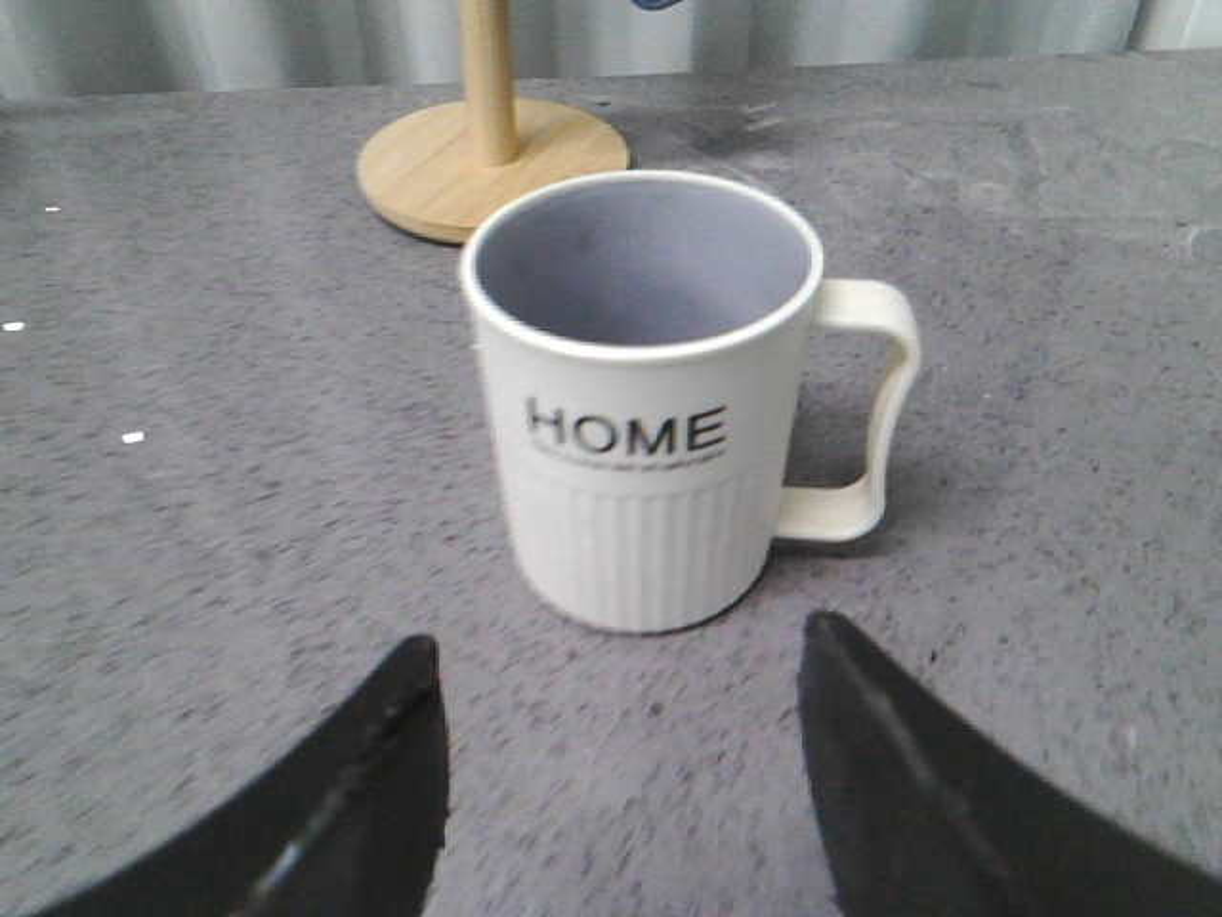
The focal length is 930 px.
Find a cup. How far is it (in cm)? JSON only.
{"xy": [646, 304], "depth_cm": 24.3}
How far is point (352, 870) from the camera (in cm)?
7.9
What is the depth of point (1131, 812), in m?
0.203
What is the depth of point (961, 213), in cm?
39.6
